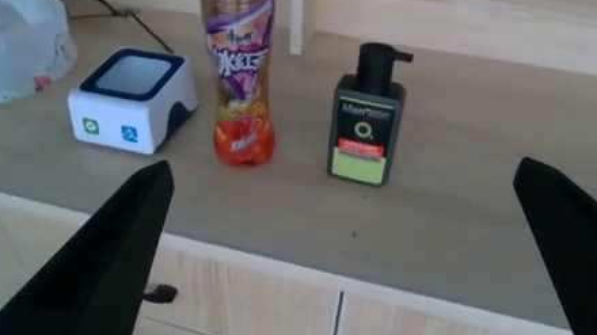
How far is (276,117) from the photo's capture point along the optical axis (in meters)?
0.540

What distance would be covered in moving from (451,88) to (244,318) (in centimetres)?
41.7

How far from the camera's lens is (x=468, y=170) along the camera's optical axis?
473 millimetres

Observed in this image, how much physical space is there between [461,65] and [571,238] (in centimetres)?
64.3

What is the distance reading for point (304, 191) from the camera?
0.432 metres

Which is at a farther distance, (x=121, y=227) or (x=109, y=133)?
(x=109, y=133)

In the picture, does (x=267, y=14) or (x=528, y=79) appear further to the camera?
(x=528, y=79)

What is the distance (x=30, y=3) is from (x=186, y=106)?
295 millimetres

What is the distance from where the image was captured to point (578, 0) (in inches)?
24.33

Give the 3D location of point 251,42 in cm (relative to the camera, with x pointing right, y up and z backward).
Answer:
(-3.8, 10.4, -37.8)

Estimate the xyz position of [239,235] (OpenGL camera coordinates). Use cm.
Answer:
(-5.0, -5.9, -38.4)

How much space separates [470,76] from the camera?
654 millimetres

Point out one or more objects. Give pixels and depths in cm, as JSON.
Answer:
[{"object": "bottle", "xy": [240, 69], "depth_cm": 39.2}]

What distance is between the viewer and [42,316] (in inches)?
2.73

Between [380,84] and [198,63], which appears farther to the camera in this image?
[198,63]

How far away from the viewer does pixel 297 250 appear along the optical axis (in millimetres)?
372

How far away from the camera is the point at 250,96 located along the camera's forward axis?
0.410 meters

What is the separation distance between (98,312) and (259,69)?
1.122 feet
